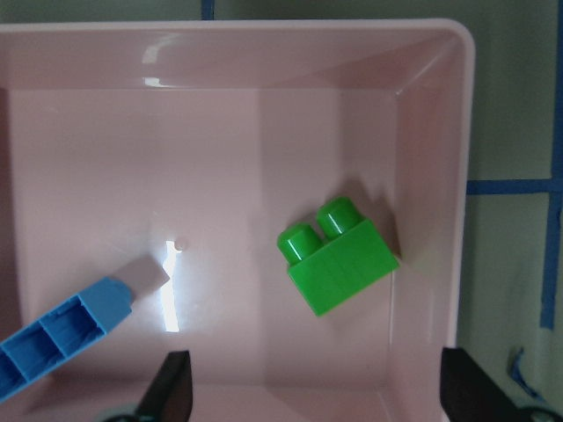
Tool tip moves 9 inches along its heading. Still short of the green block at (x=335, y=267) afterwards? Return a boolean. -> False
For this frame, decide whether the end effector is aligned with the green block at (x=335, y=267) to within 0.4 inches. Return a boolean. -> False
